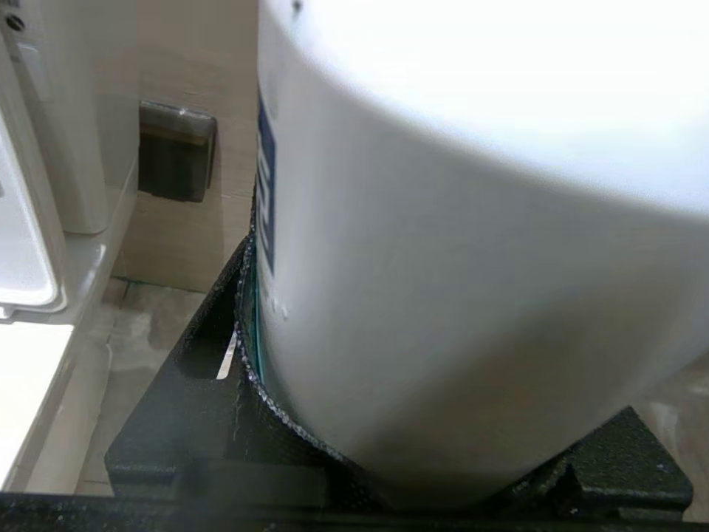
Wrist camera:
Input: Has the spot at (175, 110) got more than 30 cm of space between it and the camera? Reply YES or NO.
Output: YES
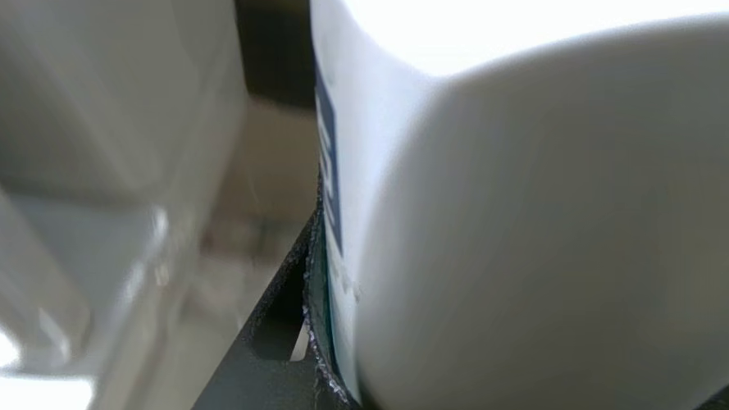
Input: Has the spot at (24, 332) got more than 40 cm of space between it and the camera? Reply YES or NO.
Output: NO
